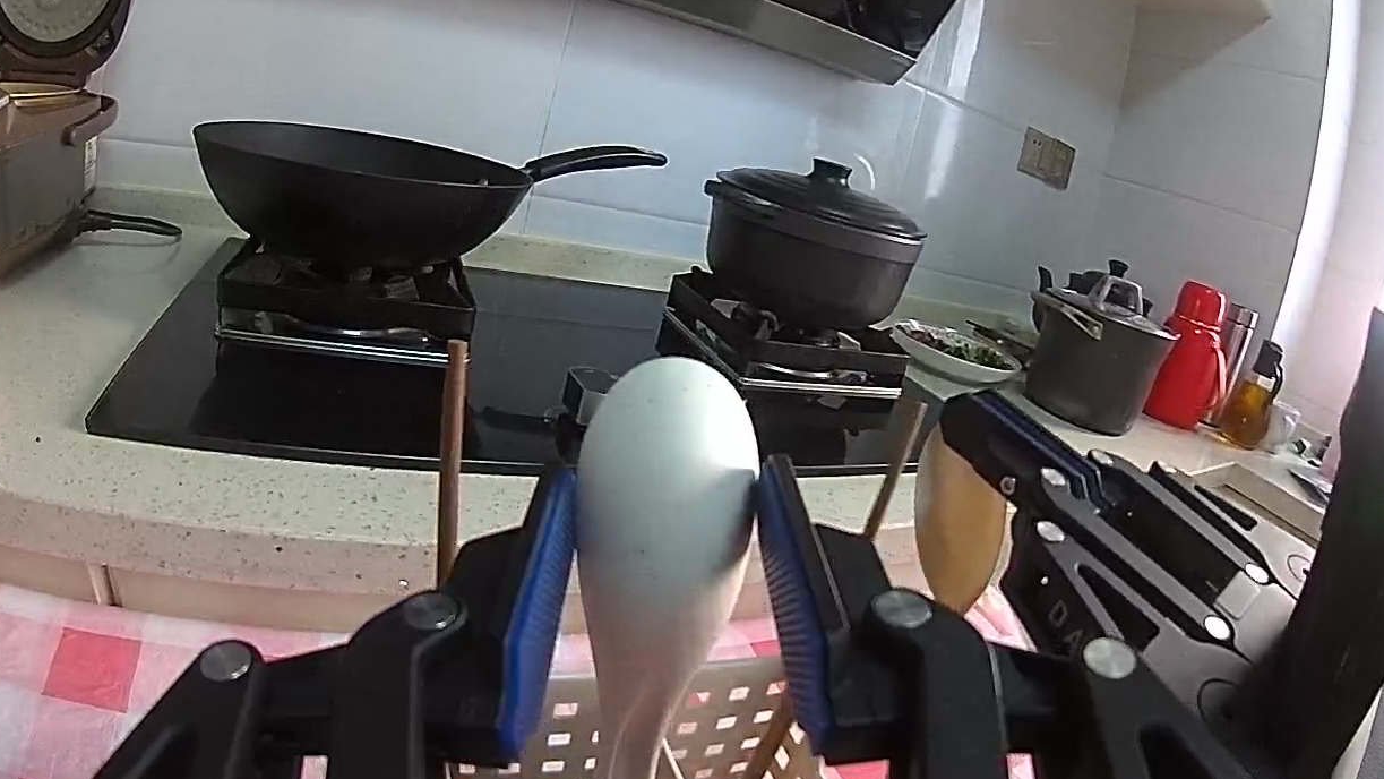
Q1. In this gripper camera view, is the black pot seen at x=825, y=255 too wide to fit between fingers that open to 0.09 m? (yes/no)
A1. Yes.

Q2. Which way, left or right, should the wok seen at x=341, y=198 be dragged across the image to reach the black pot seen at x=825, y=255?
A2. right

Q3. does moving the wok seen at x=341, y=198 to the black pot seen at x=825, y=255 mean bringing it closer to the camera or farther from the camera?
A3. farther

